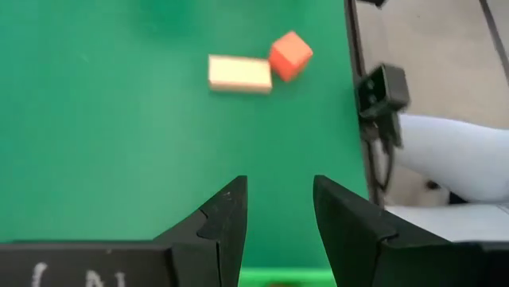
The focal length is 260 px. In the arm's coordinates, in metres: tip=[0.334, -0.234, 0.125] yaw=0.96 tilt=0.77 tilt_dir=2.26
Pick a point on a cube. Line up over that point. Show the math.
Cube: at (290, 55)
Spot straight below the gripper: (234, 221)
Error right in the picture ≈ 0.044 m
Error up in the picture ≈ 0.153 m
Picture right, in the arm's axes = (cos(yaw), sin(yaw)) = (cos(0.96), sin(0.96)) = (0.574, 0.819)
Picture up, in the arm's axes = (-sin(yaw), cos(yaw)) = (-0.819, 0.574)
Move = error right · picture right + error up · picture up = 0.044 · (0.574, 0.819) + 0.153 · (-0.819, 0.574) = (-0.100, 0.124) m
Goal = tip + move = (0.334, -0.234) + (-0.100, 0.124) = (0.234, -0.110) m
Distance to move = √((-0.100)² + 0.124²) = 0.159 m
Lined up before moving (within 0.02 m)? 0.159 ≥ 0.02, so no
